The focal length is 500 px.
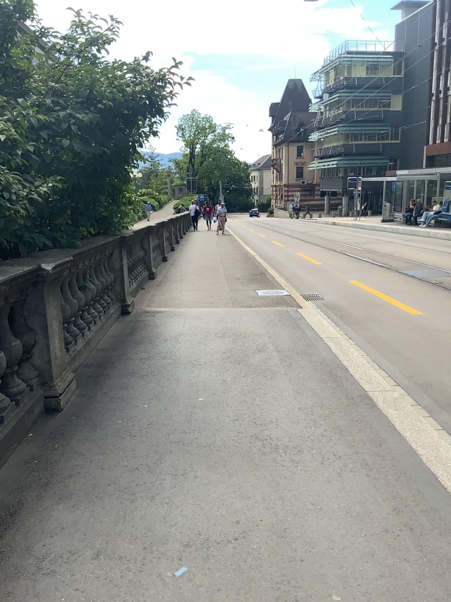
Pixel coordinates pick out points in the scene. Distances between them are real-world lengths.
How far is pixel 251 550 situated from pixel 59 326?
214cm

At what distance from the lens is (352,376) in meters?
4.32

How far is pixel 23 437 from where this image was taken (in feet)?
9.94

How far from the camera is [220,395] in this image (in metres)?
3.83

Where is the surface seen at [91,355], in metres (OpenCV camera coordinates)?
(-1.26, 0.57, 4.75)

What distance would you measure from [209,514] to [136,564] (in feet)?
1.47

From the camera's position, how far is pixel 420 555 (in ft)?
6.96

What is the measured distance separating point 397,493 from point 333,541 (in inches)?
22.0

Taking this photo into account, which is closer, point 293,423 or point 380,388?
point 293,423

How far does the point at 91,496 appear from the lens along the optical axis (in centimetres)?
250

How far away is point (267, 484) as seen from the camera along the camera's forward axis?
2646mm

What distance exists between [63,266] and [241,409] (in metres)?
1.64

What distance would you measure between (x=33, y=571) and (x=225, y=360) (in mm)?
2771

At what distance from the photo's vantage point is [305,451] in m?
3.00

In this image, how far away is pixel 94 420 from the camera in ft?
11.0

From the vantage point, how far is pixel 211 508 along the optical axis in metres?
2.43

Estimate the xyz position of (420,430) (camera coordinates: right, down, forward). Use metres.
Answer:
(1.29, 0.89, 3.30)

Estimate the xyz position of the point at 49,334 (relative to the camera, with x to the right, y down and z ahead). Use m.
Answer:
(-1.20, 0.27, 3.43)

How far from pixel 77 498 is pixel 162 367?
1991 millimetres
